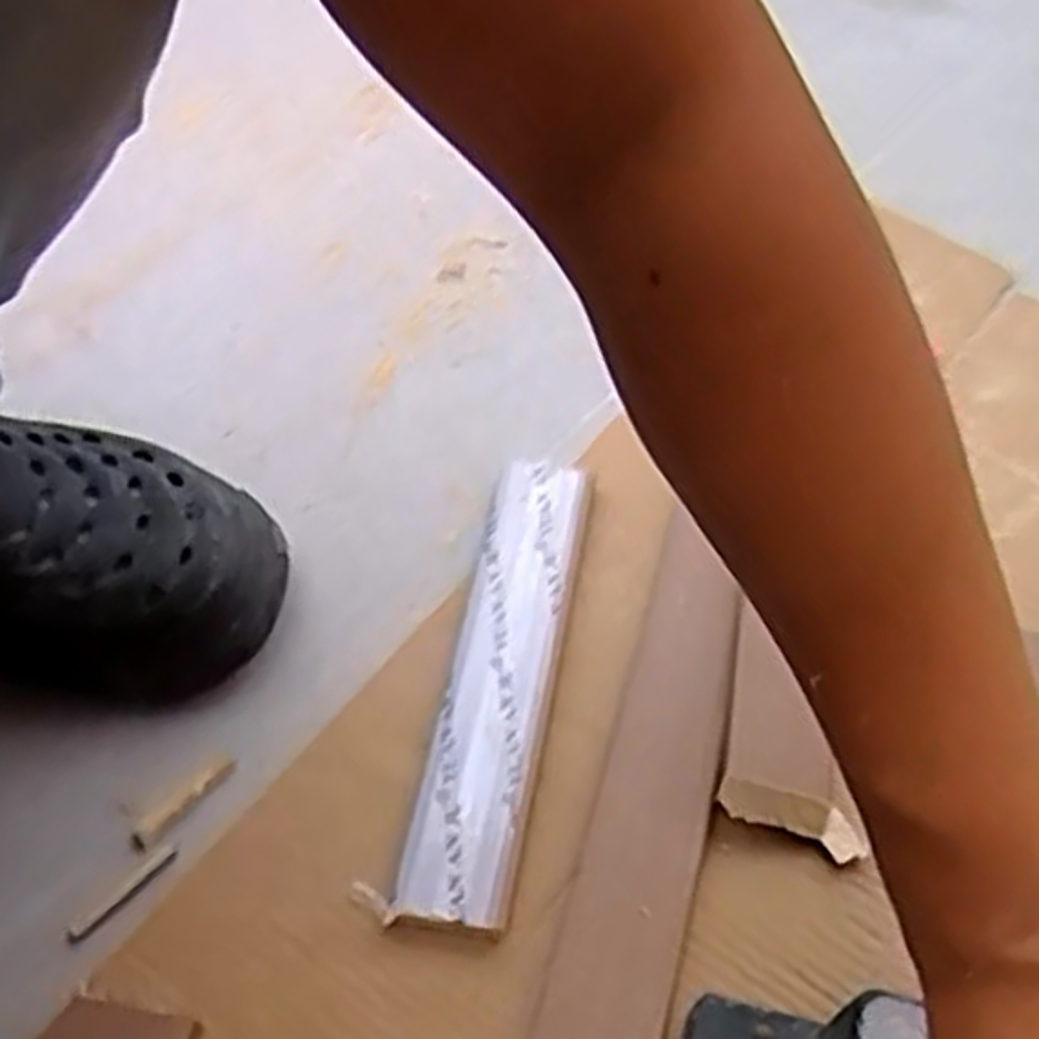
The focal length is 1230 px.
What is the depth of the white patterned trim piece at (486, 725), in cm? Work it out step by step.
Edges: (522, 460), (431, 925)
Physical size ~ 21.9 cm
Apparent size = sqrt((522 - 431)**2 + (925 - 460)**2) = 474 px
Distance from the camera = focal length * physical size / apparent size = 1230 * 21.9 / 474 = 56.8 cm
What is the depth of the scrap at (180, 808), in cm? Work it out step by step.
Edges: (132, 848), (228, 757)
Physical size ~ 5.7 cm
Apparent size = sqrt((228 - 132)**2 + (848 - 757)**2) = 132 px
Distance from the camera = focal length * physical size / apparent size = 1230 * 5.7 / 132 = 53.1 cm
